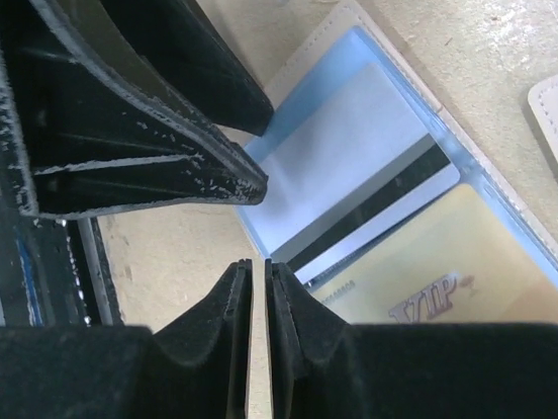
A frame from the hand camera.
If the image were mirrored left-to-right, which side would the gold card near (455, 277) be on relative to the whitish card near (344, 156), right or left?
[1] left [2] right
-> [1] left
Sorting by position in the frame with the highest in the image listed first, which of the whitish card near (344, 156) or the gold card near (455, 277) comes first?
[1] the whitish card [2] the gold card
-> [1] the whitish card
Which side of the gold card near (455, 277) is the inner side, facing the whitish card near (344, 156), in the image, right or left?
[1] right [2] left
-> [2] left
